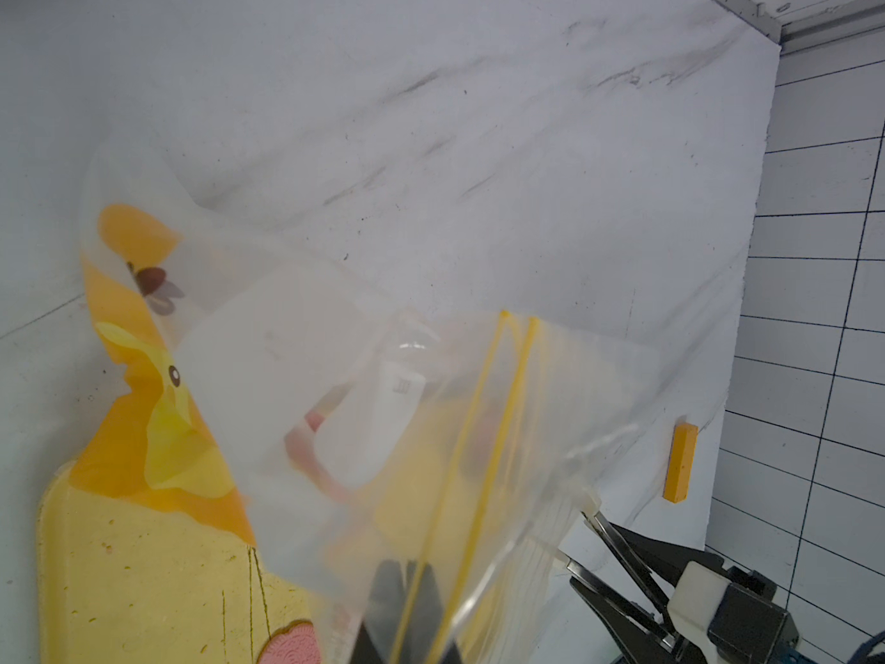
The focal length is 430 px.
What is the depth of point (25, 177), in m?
0.173
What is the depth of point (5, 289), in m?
0.175
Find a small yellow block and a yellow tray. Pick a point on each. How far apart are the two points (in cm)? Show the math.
Small yellow block: at (685, 430), depth ≈ 53.1 cm
Yellow tray: at (165, 604), depth ≈ 22.8 cm
Difference across the image ≈ 47.8 cm
Depth difference = 53.1 − 22.8 = 30.3 cm
Total distance = √(difference across the image² + depth difference²) = √(47.8² + 30.3²) = 56.6 cm
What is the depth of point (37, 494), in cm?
19.1
